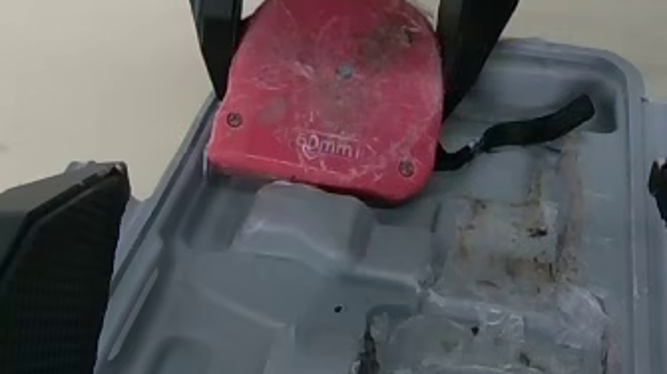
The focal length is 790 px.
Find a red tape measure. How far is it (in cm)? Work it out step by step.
Position in the image: (331, 108)
Edges: (232, 67), (442, 104)
Apparent size = √((442 - 232)² + (104 - 67)²) = 213 px
Physical size ≈ 5.6 cm
Depth = focal length · physical size / apparent size = 790 · 5.6 / 213 = 20.8 cm
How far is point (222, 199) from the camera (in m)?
0.211
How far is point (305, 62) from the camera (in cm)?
21.0
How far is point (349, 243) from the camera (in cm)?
19.2
